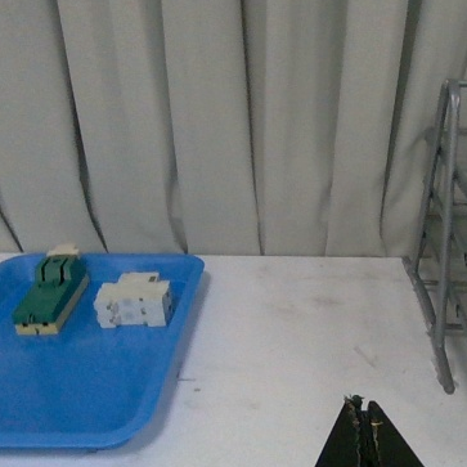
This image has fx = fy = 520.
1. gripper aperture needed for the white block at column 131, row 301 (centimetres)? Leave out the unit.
8.0
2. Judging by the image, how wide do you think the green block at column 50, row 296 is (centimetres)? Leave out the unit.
5.3
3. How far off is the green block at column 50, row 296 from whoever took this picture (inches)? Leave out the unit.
22.7
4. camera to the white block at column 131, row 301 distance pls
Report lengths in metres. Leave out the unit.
0.557
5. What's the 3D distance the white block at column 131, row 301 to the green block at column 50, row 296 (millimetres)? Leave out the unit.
101
